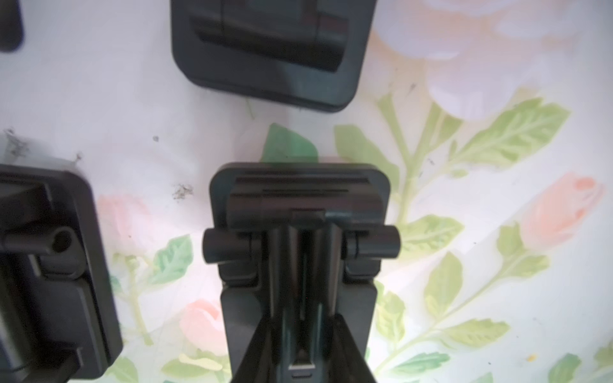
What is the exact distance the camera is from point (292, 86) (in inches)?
3.11

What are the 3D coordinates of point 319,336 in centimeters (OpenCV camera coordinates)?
(0.7, 4.7, 8.0)

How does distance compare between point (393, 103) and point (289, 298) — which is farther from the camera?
point (393, 103)

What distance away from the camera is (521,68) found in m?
0.099

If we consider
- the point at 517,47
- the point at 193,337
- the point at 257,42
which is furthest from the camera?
the point at 193,337

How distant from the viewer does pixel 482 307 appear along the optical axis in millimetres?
151

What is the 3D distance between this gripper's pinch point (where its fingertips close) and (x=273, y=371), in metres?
0.020

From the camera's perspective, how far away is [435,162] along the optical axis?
0.111 metres

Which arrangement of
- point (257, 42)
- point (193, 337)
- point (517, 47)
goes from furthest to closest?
point (193, 337), point (517, 47), point (257, 42)

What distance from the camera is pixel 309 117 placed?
0.323 feet

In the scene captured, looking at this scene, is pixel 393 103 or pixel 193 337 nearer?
pixel 393 103

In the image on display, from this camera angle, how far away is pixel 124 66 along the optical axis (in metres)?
0.086

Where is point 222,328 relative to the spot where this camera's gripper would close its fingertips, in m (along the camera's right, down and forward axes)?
(-0.052, 0.027, 0.043)

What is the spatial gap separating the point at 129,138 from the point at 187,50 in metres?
0.049

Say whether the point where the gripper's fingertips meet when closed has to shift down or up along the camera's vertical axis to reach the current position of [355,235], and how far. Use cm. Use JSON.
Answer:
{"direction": "up", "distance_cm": 3.8}

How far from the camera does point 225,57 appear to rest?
73 mm

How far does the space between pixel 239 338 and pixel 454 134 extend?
0.449 feet

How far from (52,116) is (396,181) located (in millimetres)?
159

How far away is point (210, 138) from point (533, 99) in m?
0.156

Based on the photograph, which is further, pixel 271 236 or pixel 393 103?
pixel 393 103

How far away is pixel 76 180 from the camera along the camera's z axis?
0.099m

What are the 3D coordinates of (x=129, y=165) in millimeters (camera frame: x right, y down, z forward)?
(-80, -15, 100)

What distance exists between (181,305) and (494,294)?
0.207m

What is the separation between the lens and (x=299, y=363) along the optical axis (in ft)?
0.269

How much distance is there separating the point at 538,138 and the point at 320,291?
0.135 meters

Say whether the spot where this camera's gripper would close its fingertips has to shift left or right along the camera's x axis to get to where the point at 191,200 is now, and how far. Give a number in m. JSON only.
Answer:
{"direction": "left", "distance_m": 0.056}

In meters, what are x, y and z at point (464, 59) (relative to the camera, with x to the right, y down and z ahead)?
(0.073, -0.059, 0.096)
